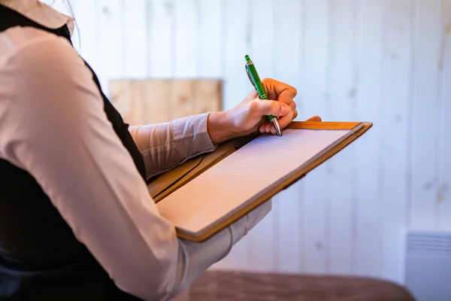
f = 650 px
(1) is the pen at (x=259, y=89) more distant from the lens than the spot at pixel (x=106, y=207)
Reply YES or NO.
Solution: YES
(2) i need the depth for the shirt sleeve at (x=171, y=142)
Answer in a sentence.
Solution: The distance from the camera to the shirt sleeve at (x=171, y=142) is 116 cm.
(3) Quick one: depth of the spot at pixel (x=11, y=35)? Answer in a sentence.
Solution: Measured from the camera, the spot at pixel (x=11, y=35) is 79 cm away.
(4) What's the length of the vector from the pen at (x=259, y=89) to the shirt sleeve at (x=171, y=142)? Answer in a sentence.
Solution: The distance separating the pen at (x=259, y=89) and the shirt sleeve at (x=171, y=142) is roughly 18 cm.
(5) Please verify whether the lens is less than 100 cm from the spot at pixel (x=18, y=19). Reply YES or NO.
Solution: YES
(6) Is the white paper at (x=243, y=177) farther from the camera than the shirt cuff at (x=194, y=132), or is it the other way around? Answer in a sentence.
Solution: Comparing how far the white paper at (x=243, y=177) and the shirt cuff at (x=194, y=132) are from the camera, the farther is the shirt cuff.
